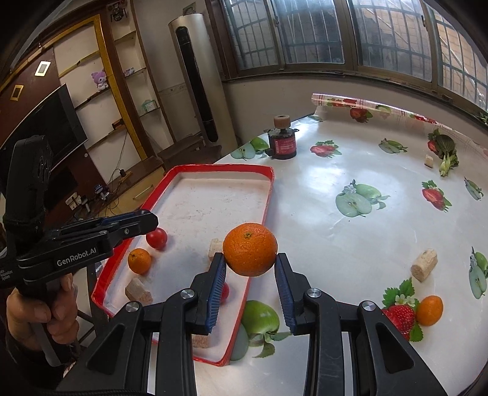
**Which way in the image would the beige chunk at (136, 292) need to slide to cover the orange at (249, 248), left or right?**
right

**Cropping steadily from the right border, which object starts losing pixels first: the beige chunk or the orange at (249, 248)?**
the orange

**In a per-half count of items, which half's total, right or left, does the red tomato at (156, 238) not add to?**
right

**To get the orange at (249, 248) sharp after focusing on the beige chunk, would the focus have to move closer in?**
yes

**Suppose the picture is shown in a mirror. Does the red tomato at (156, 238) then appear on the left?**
no

